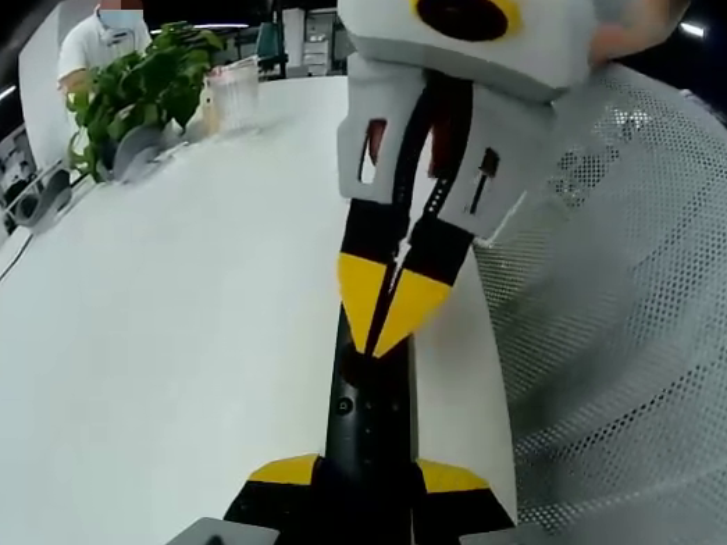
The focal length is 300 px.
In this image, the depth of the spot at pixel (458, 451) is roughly 4.6 inches.
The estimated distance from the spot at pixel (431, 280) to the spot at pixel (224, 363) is 4.8 inches.
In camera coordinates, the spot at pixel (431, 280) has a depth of 4.6 inches.
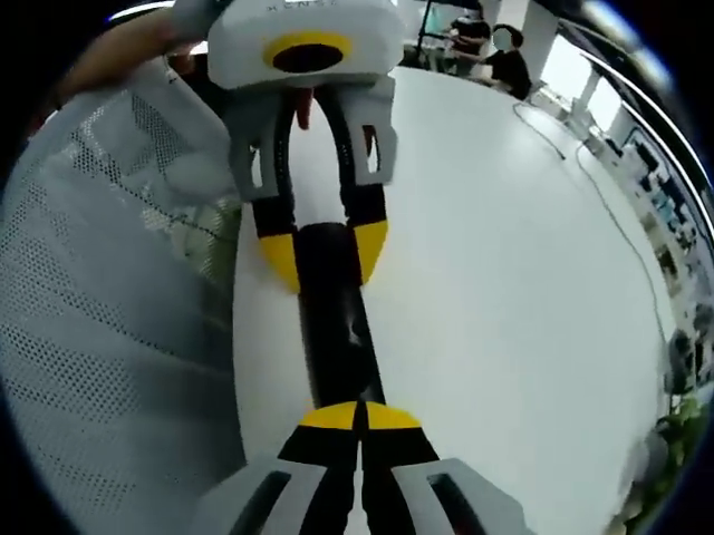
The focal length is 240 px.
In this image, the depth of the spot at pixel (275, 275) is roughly 6.7 inches.
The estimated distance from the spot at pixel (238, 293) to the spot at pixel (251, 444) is 4.3 inches.
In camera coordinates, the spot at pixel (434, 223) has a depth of 7.8 inches.
